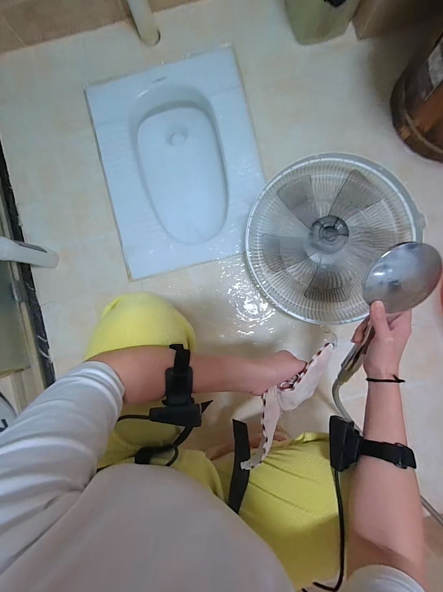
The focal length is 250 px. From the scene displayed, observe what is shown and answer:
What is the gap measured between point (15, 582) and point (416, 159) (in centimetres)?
97.4

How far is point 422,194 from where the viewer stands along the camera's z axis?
2.193ft

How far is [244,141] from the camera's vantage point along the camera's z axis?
0.724 m

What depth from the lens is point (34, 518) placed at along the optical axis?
0.504 ft

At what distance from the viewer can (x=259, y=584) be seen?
215mm

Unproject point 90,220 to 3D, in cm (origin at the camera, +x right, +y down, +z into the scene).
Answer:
(-38.1, -21.7, 72.9)

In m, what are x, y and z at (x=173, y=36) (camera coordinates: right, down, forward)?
(-0.141, -0.758, 0.735)

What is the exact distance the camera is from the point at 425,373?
0.710 metres

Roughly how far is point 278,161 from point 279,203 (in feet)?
0.453

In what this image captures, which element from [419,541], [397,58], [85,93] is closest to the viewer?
[419,541]

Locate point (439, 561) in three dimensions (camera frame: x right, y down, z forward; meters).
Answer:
(0.521, 0.632, 0.600)

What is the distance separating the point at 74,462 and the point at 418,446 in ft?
2.980

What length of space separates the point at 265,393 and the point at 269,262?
0.389 metres

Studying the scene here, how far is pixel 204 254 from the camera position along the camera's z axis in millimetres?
722

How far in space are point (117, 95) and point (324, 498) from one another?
106.7 cm

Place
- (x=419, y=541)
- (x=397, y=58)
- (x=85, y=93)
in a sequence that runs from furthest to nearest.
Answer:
(x=85, y=93) > (x=397, y=58) > (x=419, y=541)

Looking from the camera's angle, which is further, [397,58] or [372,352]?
[397,58]

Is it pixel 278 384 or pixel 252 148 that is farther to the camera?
pixel 252 148

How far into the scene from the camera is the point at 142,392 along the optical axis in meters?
0.330

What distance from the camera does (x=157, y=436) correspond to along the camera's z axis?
0.440 meters

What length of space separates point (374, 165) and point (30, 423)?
32.16 inches

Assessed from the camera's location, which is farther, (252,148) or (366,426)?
(252,148)

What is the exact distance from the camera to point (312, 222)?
670mm
